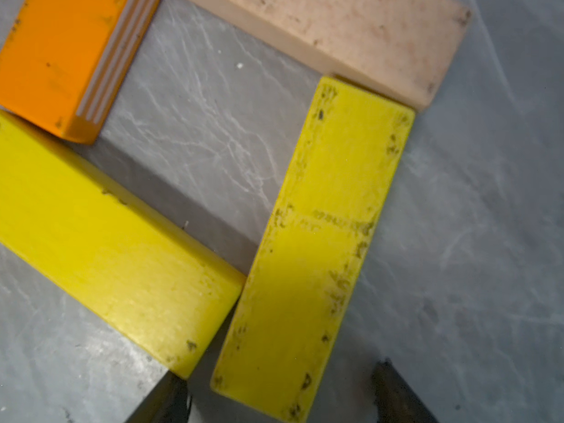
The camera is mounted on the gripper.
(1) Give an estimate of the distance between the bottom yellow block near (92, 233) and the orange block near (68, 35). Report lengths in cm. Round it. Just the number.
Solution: 5
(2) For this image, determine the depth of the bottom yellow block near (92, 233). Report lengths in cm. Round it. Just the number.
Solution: 9
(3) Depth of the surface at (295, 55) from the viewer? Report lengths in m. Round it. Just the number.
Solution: 0.10
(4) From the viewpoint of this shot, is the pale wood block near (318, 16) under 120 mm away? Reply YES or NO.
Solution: YES
